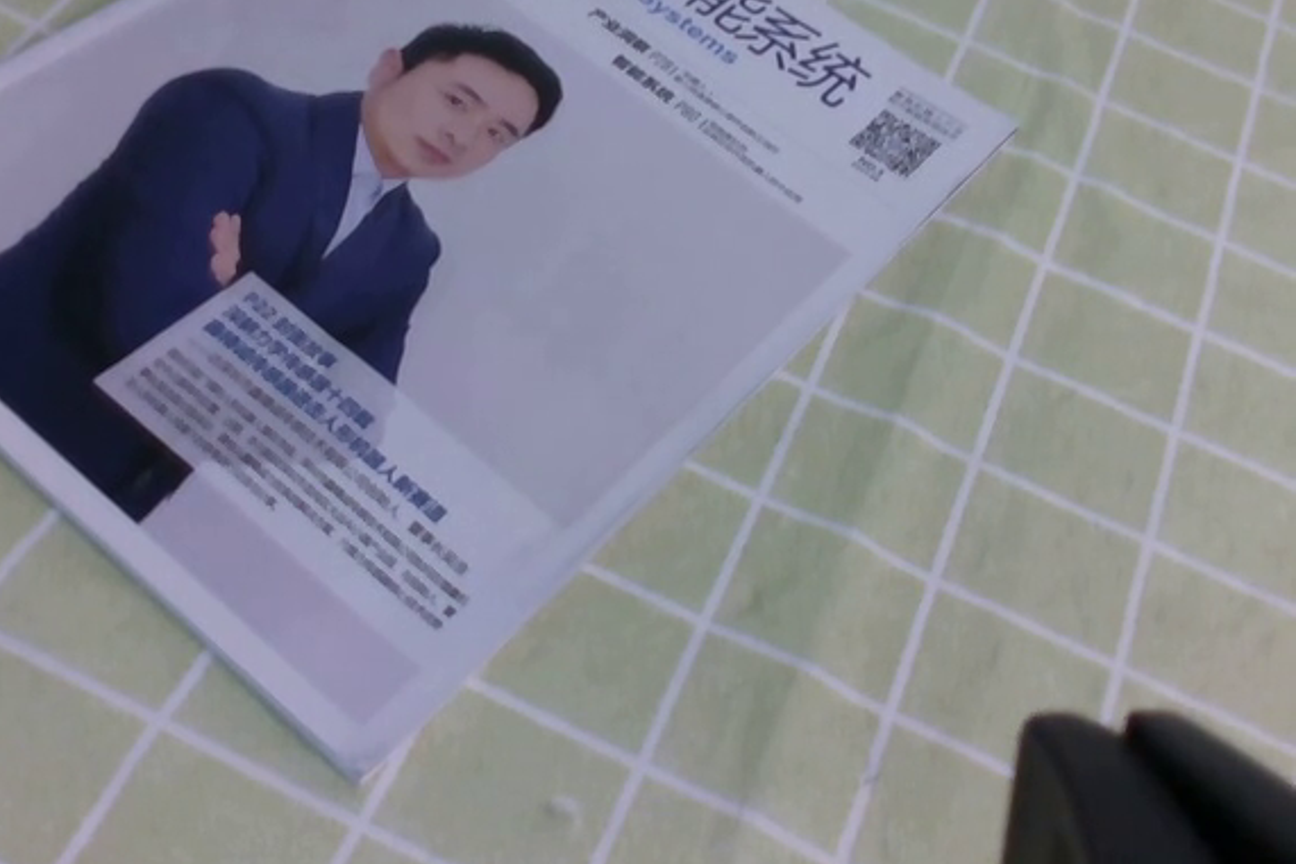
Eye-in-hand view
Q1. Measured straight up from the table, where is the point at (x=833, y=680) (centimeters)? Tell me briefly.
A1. Relative to the table, the height of the point at (x=833, y=680) is 0.0 cm.

